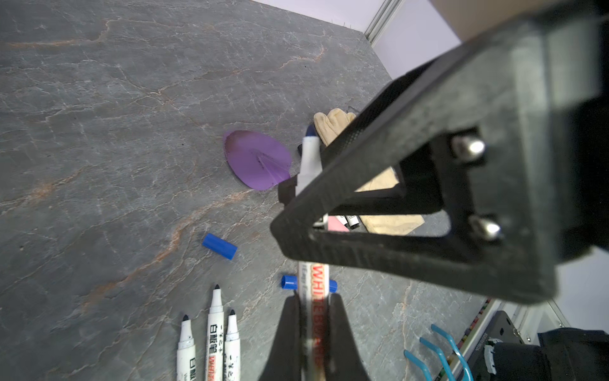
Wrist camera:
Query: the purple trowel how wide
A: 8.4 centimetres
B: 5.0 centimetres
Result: A
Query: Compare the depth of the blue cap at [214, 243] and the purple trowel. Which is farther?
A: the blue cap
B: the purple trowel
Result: B
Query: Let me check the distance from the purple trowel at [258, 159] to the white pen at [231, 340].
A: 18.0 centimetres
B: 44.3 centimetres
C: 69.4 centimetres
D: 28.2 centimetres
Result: A
